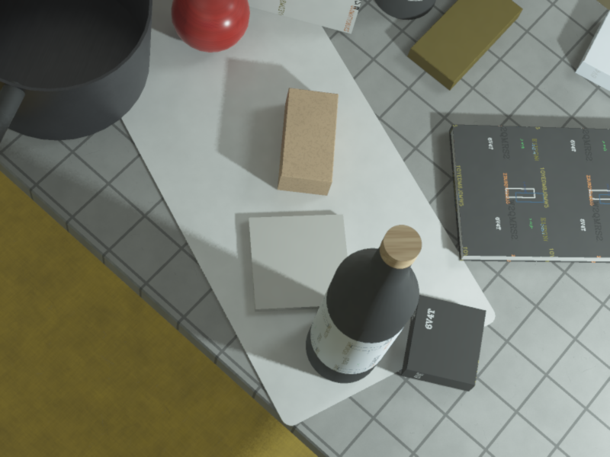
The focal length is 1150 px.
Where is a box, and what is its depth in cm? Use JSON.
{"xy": [462, 37], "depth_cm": 128.8}
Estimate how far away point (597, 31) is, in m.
1.322
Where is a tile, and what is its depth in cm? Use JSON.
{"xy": [294, 260], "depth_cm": 117.8}
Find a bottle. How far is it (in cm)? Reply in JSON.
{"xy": [365, 308], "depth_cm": 95.6}
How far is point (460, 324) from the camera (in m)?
1.157
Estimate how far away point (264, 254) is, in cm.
117.6
